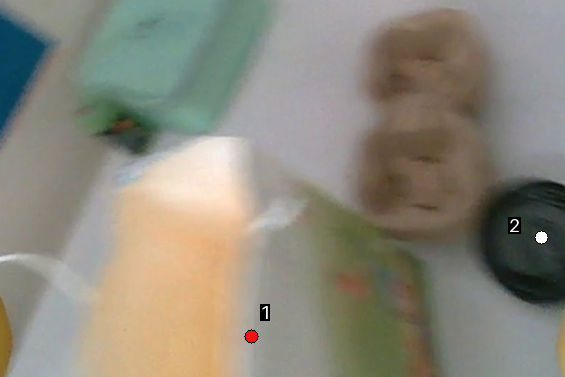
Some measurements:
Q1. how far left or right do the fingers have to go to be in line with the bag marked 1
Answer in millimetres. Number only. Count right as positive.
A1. -14

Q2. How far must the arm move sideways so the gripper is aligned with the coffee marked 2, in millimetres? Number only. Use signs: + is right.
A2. 199

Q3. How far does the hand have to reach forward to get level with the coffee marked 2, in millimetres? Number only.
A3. 273

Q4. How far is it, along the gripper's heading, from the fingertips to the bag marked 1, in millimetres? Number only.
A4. 116

